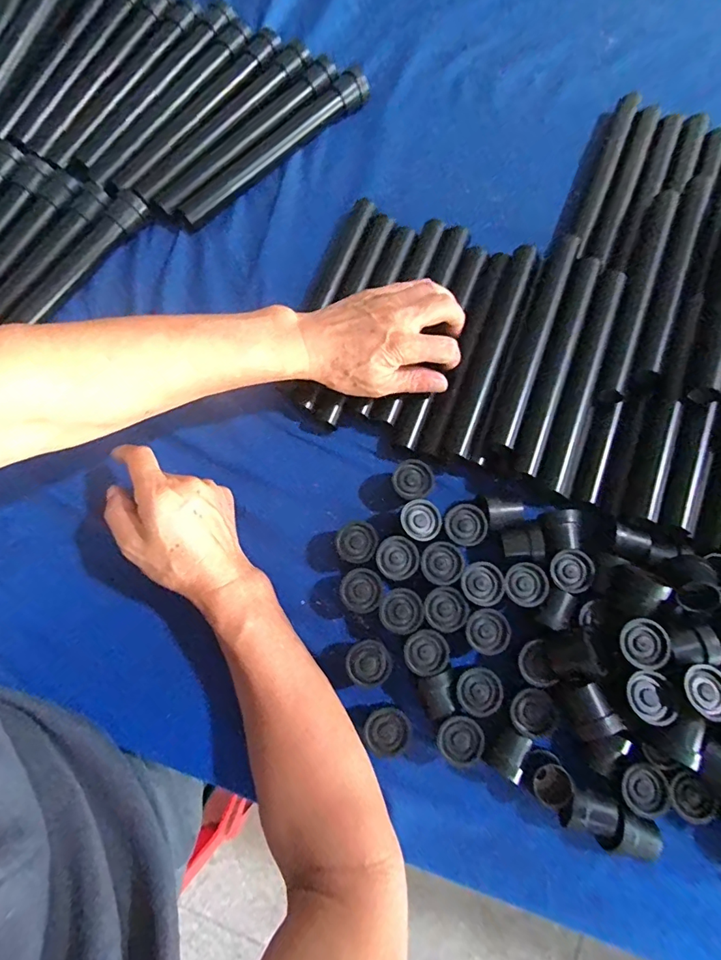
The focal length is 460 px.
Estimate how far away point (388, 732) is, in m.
0.351
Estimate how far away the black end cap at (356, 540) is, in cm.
40.7
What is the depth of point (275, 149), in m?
0.481
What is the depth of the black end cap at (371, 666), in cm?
38.1
